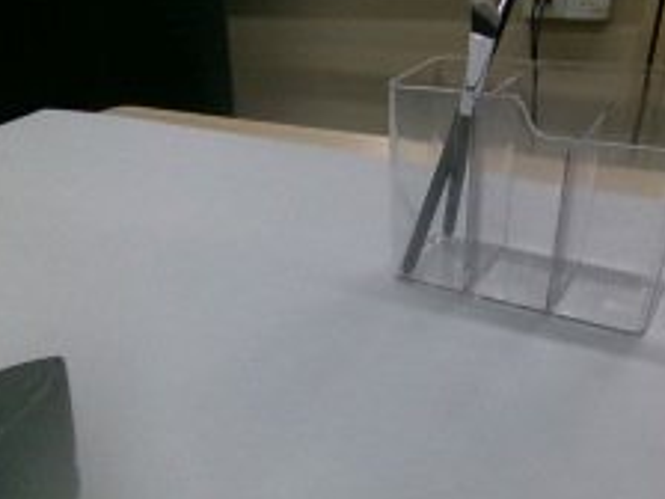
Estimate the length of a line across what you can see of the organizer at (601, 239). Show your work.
Actual size: about 11.6 cm
Edge pixels: (540, 311), (555, 62)
Apparent size = sqrt((555 - 540)^2 + (311 - 62)^2) = 249 px
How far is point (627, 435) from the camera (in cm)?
23.7
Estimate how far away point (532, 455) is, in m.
0.23
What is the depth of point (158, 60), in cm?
127.5
